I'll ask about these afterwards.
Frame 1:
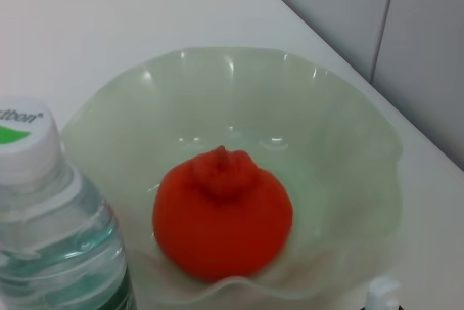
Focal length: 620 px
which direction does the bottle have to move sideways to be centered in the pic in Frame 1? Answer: right
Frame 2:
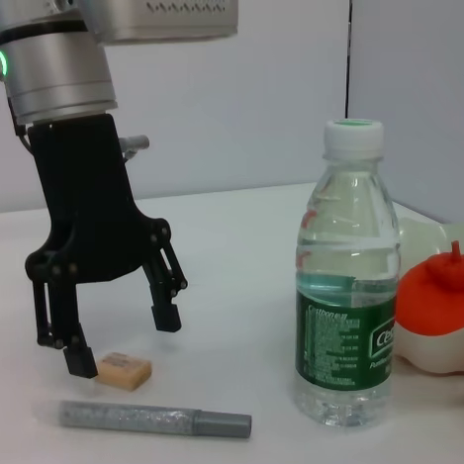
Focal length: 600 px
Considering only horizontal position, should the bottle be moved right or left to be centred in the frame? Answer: left
